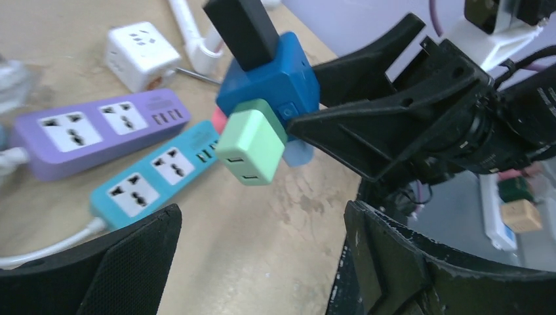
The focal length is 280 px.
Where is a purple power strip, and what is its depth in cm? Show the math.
Position in the image: (98, 131)
Endpoints: (26, 149), (190, 119)
Size in the image = √((190 - 26)² + (149 - 119)²) = 167 px
True size ≈ 15.3 cm
Distance from the camera = focal length × true size / size in the image = 280 × 15.3 / 167 = 25.7 cm
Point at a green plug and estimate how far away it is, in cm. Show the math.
Position in the image: (251, 146)
Endpoints: (236, 178), (270, 107)
Size in the image = √((270 - 236)² + (178 - 107)²) = 79 px
True size ≈ 5.2 cm
Distance from the camera = focal length × true size / size in the image = 280 × 5.2 / 79 = 18.4 cm
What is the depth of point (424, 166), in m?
0.444
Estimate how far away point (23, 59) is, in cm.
29.0
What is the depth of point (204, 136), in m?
0.337
